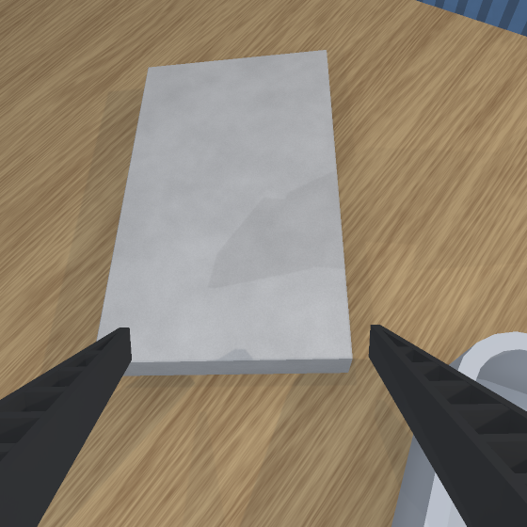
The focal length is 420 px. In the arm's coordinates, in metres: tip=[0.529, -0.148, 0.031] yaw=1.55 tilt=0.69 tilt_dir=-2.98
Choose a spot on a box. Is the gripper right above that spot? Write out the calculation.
Box: pixel (232, 223)
Spot straight below the gripper: (272, 382)
Error right in the picture ~ -0.019 m
Error up in the picture ~ 0.092 m
Picture right, in the arm's axes = (cos(yaw), sin(yaw)) = (cos(1.55), sin(1.55)) = (0.021, 1.000)
Picture up, in the arm's axes = (-sin(yaw), cos(yaw)) = (-1.000, 0.021)
Move = error right * picture right + error up * picture up = -0.019 * (0.021, 1.000) + 0.092 * (-1.000, 0.021) = (-0.092, -0.017) m
Goal = tip + move = (0.529, -0.148) + (-0.092, -0.017) = (0.437, -0.165) m
Distance to move = sqrt((-0.092)**2 + (-0.017)**2) = 0.094 m
Lined up (within 0.02 m)? 0.094 >= 0.02, so no
